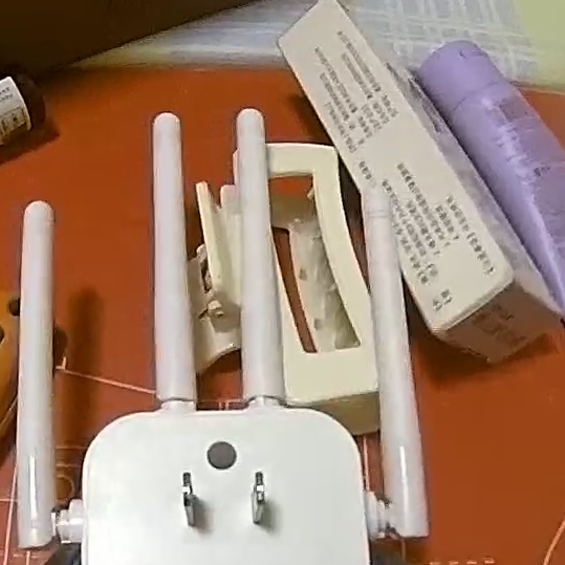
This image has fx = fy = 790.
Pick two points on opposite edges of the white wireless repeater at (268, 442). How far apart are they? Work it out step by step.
Physical size ≈ 8.5 cm
Edges: (17, 442), (420, 442)
Size in the image = 420 - 17 = 403 px
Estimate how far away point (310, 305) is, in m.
0.204
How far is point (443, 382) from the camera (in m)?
0.214
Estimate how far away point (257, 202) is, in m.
0.183
